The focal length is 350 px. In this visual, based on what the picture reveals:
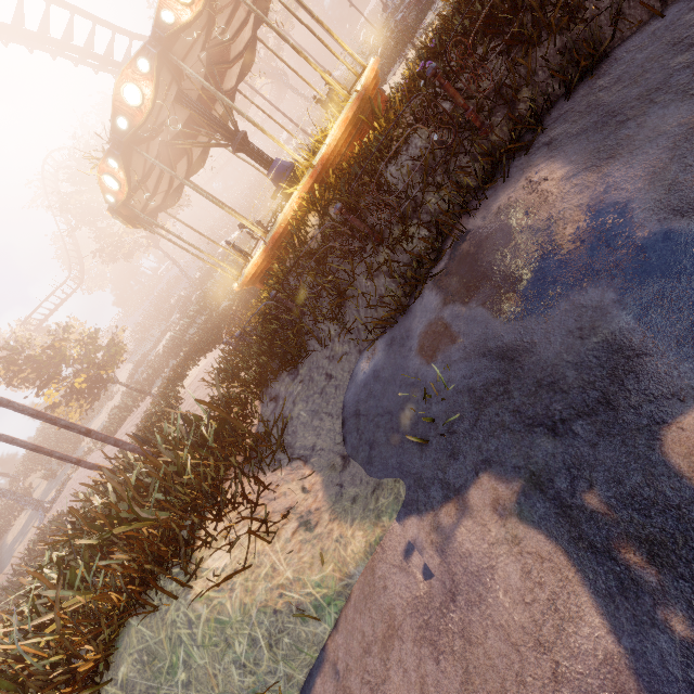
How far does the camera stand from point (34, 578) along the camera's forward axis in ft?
20.7

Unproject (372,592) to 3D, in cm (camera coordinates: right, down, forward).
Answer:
(21, 205, 289)

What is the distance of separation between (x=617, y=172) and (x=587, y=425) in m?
2.25

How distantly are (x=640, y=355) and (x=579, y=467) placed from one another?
775mm

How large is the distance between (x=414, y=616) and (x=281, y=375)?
4.52 m

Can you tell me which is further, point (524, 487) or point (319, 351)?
point (319, 351)

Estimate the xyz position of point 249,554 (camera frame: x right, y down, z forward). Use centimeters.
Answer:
(-101, 217, 363)

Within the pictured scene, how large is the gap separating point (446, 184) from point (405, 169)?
29.6 inches

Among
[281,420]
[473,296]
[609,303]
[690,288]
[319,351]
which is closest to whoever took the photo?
[690,288]

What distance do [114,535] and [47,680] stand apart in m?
1.80

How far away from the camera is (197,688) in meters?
3.18

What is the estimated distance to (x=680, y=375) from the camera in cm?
188

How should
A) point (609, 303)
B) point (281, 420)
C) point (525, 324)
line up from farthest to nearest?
point (281, 420) > point (525, 324) > point (609, 303)

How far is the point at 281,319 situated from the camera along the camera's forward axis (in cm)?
731

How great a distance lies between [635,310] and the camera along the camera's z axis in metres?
2.25

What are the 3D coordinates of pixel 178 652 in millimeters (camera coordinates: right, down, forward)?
(-1620, 2933, 3334)

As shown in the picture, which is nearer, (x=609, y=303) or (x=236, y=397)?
(x=609, y=303)

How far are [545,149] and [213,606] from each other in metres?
6.02

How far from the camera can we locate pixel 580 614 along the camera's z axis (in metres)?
1.74

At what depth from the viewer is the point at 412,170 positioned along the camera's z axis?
528cm

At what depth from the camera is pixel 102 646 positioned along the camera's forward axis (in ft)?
11.3

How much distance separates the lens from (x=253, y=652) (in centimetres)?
319
